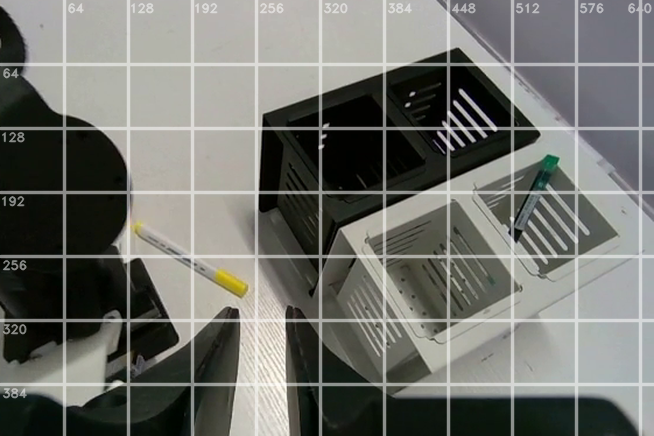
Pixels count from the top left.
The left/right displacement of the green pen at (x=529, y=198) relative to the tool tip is 20 cm to the right.
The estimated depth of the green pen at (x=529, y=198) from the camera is 35 cm.
